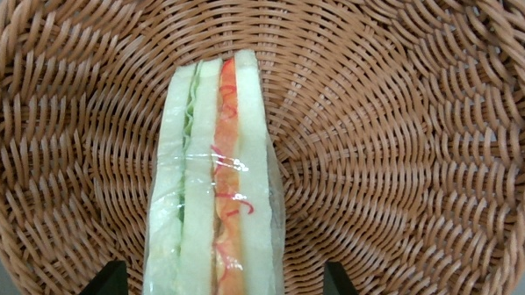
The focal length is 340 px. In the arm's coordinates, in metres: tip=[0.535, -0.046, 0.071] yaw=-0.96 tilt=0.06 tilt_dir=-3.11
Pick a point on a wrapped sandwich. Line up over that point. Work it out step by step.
Wrapped sandwich: at (212, 208)
Going straight down, the gripper lands at: (228, 268)
Gap right in the image ~ -0.003 m
Gap up in the image ~ 0.039 m
Image right, in the arm's axes = (cos(yaw), sin(yaw)) = (cos(-0.96), sin(-0.96)) = (0.574, -0.819)
Image up, in the arm's axes = (-sin(yaw), cos(yaw)) = (0.819, 0.574)
Move = gap right * image right + gap up * image up = -0.003 * (0.574, -0.819) + 0.039 * (0.819, 0.574) = (0.030, 0.025) m
Goal = tip + move = (0.535, -0.046) + (0.030, 0.025) = (0.565, -0.021) m
Distance to move = sqrt(0.030**2 + 0.025**2) = 0.039 m
Lined up already (within 0.02 m)? 0.039 >= 0.02, so no
